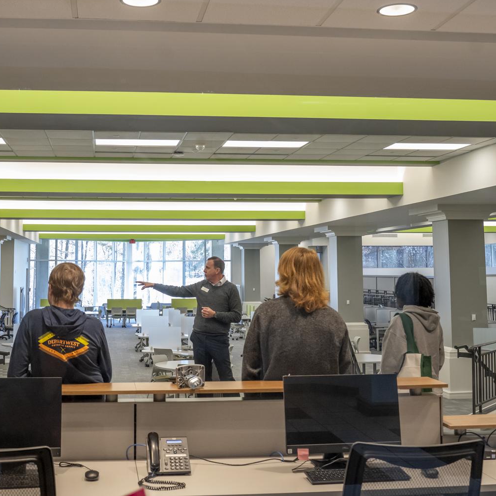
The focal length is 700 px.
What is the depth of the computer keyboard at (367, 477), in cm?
243.4
